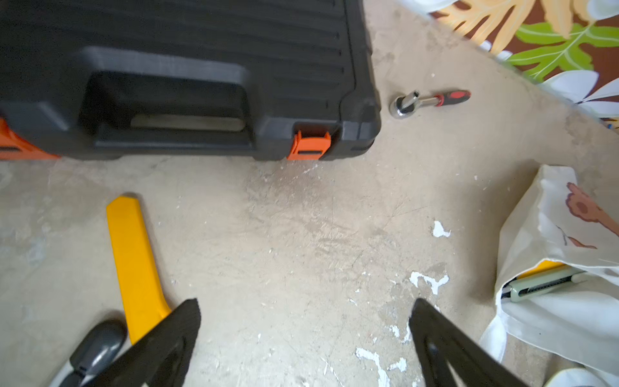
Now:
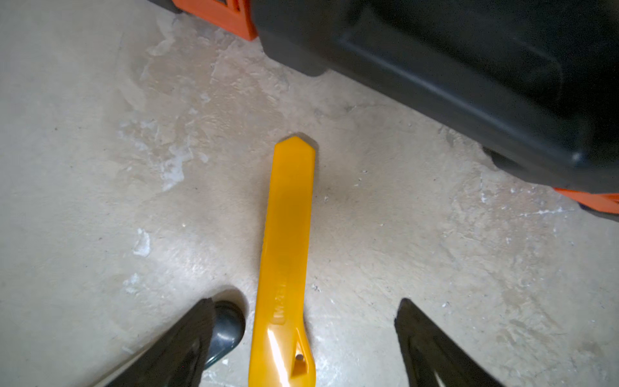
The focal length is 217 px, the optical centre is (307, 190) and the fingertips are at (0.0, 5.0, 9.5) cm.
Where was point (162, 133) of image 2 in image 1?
[20, 234]
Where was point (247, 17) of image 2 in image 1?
[42, 151]
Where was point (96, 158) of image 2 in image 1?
out of view
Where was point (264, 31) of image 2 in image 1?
[59, 153]
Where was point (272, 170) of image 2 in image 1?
[108, 222]
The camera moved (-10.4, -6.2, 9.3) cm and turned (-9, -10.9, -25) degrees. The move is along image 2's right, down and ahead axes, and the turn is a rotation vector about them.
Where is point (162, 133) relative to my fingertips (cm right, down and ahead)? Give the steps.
Same point in image 1: (20, 234)
Lens distortion: small
Without the rotation = (20, 234) rotated by (9, 10.9, 25) degrees = (120, 100)
Shift in x = 120 − 162 = -42 px
Pixels from centre = 120 − 307 = -187 px
Depth = (focal length × move right − pixels from centre × move ahead) ÷ shift = (217 × (-10.4) − (-187) × 9.3) ÷ (-42) = (-2256.8 − (-1739.1)) ÷ (-42) = -517.7 ÷ (-42) = 12.3 cm
Right of the camera ≈ -8.2 cm
Down from the camera ≈ -3.0 cm
From the fingertips = (right, down, depth) − fingertips = (-8.2, -3.0, 12.3) − (0.0, 5.0, 9.5) = (-8.2, -8.0, 2.8) cm
Between the fingers? no
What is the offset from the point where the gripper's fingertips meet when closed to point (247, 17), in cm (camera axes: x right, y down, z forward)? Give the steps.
Same point in image 1: (42, 151)
Lens distortion: small
Without the rotation = (42, 151) rotated by (9, 10.9, 25) degrees = (152, 35)
Shift in x = 152 − 247 = -95 px
Pixels from centre = 152 − 307 = -155 px
Depth = (focal length × move right − pixels from centre × move ahead) ÷ shift = (217 × (-10.4) − (-155) × 9.3) ÷ (-95) = (-2256.8 − (-1441.5)) ÷ (-95) = -815.3 ÷ (-95) = 8.6 cm
Right of the camera ≈ -2.4 cm
Down from the camera ≈ -6.4 cm
From the fingertips = (right, down, depth) − fingertips = (-2.4, -6.4, 8.6) − (0.0, 5.0, 9.5) = (-2.4, -11.4, -0.9) cm
Between the fingers? no
